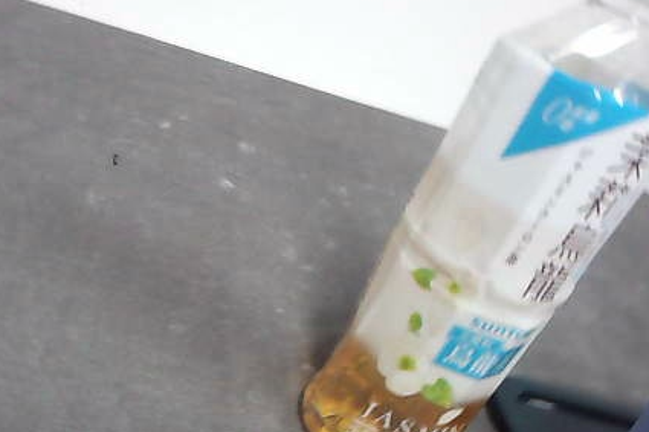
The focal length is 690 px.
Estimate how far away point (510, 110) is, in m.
0.210
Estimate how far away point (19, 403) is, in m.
0.266
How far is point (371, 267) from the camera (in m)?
0.435
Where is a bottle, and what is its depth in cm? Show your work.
Pixel: (570, 116)
Endpoints: (440, 148), (600, 247)
Apparent size = sqrt((600 - 440)**2 + (247 - 148)**2) = 188 px
True size ~ 5.9 cm
Distance from the camera = focal length * true size / apparent size = 690 * 5.9 / 188 = 21.7 cm
